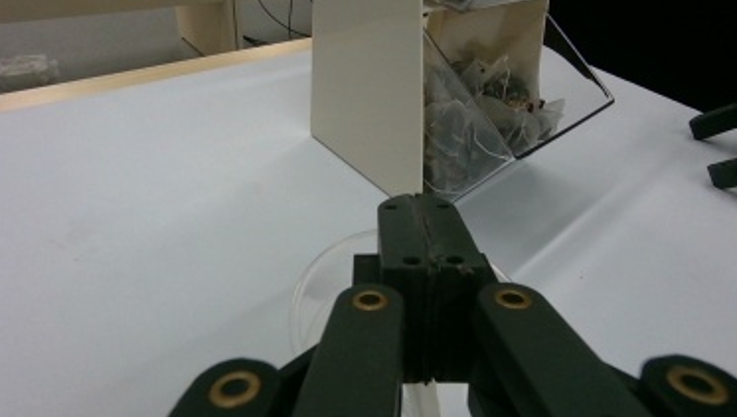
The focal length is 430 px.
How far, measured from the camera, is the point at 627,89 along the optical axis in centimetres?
50.5

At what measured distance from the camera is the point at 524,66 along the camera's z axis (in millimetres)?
320

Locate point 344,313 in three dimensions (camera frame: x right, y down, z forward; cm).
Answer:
(-0.4, 1.7, 6.9)

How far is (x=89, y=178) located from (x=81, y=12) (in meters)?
1.358

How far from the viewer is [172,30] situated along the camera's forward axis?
207.5 cm

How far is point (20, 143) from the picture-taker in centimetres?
30.5

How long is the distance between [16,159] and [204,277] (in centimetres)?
17.4

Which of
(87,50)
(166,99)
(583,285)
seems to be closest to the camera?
(583,285)

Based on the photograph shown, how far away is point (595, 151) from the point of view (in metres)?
0.384

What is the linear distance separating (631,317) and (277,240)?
214 mm

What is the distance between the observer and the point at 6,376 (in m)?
0.187

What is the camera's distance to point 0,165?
0.285 metres

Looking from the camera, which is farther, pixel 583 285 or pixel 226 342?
pixel 583 285

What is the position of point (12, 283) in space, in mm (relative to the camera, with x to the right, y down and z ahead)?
(-181, 38, 220)

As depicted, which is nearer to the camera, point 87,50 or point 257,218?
point 257,218

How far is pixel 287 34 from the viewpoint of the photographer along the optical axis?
2.119 metres

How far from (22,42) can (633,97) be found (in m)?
2.268

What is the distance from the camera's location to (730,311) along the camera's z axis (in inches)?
10.10

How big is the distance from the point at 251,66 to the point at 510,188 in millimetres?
285

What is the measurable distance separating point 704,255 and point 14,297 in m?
0.417

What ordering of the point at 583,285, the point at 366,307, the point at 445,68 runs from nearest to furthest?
the point at 366,307 < the point at 445,68 < the point at 583,285

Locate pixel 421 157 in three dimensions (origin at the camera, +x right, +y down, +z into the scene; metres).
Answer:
(0.033, -0.032, 0.263)

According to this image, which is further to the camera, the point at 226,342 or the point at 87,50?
the point at 87,50
